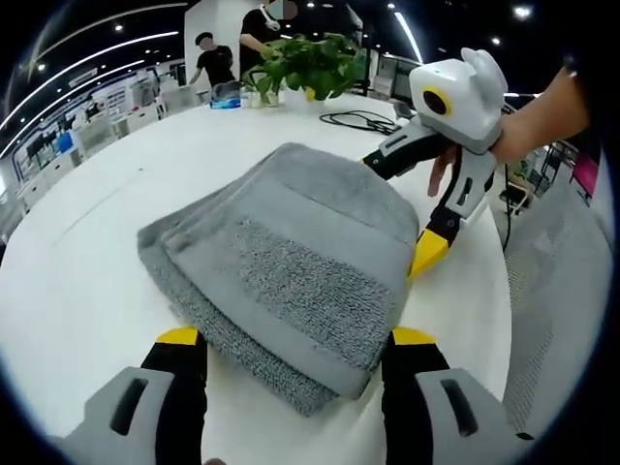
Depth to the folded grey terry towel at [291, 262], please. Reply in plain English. In camera coordinates, the folded grey terry towel at [291, 262] has a depth of 12.1 centimeters.
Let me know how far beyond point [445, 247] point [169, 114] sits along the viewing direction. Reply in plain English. The additional distance from the camera to point [169, 114], beyond point [445, 247], is 163.5 centimeters.
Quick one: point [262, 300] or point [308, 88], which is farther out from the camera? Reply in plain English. Between point [308, 88] and point [262, 300], the more distant from the lens is point [308, 88].
